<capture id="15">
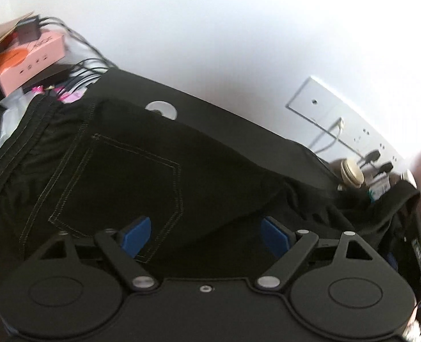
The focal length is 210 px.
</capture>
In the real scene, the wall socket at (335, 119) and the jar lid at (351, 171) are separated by 16 cm, point to point.
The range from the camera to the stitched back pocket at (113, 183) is 27 cm.
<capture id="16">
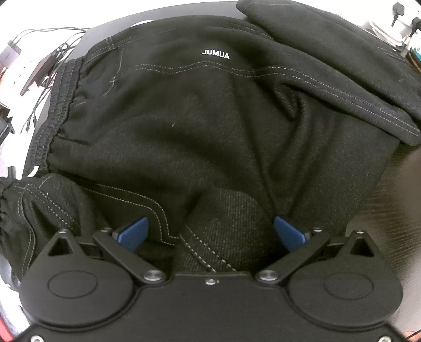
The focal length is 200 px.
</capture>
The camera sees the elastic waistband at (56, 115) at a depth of 17 cm.
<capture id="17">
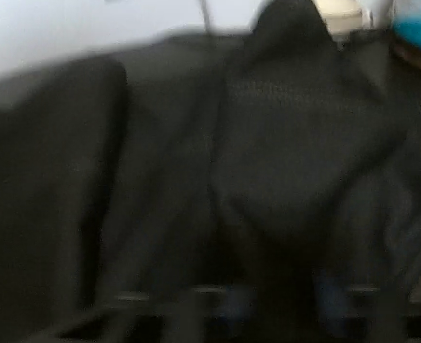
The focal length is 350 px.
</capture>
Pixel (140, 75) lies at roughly 34 cm from the camera.
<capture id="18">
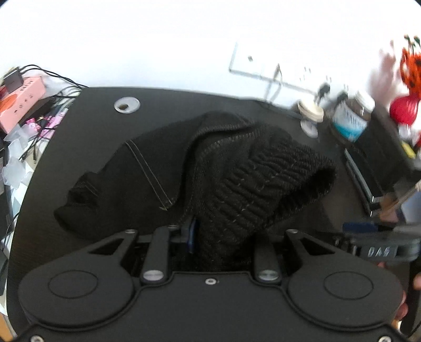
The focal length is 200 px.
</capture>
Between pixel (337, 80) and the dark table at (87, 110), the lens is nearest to the dark table at (87, 110).
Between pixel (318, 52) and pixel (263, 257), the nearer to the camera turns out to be pixel (263, 257).
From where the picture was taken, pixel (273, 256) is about 7 cm away.
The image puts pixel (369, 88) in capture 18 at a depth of 48 cm.
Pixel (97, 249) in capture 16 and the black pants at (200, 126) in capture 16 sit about 11 cm from each other.
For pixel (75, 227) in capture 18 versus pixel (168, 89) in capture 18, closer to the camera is pixel (75, 227) in capture 18.
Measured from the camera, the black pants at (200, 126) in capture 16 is 15 cm away.
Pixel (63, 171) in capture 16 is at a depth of 15 cm.
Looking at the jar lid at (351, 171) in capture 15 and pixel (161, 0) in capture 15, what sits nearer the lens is pixel (161, 0) in capture 15.
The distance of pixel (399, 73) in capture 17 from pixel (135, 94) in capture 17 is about 23 cm.
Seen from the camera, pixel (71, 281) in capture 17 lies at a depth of 19 cm.
